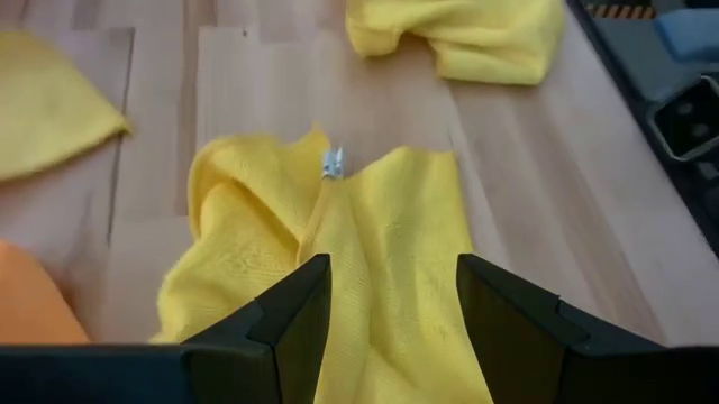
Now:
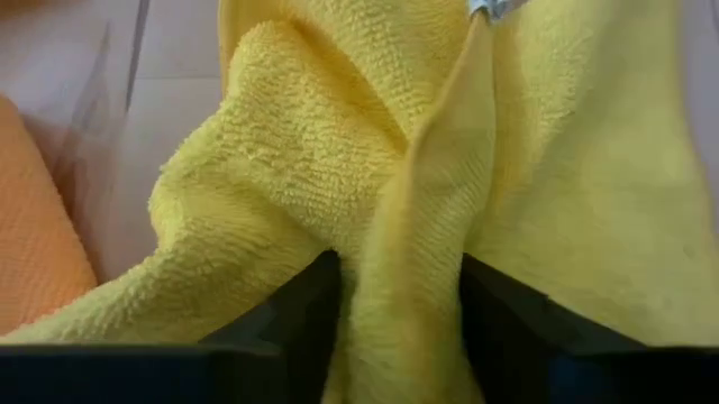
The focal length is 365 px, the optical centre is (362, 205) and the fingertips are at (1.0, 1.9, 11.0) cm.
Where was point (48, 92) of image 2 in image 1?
[47, 241]
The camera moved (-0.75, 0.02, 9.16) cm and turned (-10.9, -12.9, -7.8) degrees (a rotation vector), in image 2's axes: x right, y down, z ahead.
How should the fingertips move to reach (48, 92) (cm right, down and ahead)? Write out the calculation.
Match in image 1: (47, 241)
Lens distortion: small
Without the rotation = (47, 241) rotated by (10.9, 12.9, 7.8) degrees = (169, 139)
Shift in x = 169 - 48 = 121 px
Pixels from centre = 169 - 362 = -193 px
Depth = (focal length × move right - pixels from centre × move ahead) / shift = (365 × (-0.75) - (-193) × 9.16) / 121 = (-273.75 - (-1767.88)) / 121 = 1494.13 / 121 = 12.3 cm
Right of the camera = (x - centre x) × depth / focal length = (48 - 362) × 12.3 / 365 = -10.6 cm
Down from the camera = (y - centre y) × depth / focal length = (92 - 205) × 12.3 / 365 = -3.8 cm
Offset = (right, down, depth) - fingertips = (-10.6, -3.8, 12.3) - (1.0, 1.9, 11.0) = (-11.6, -5.7, 1.3) cm
Between the fingers? no
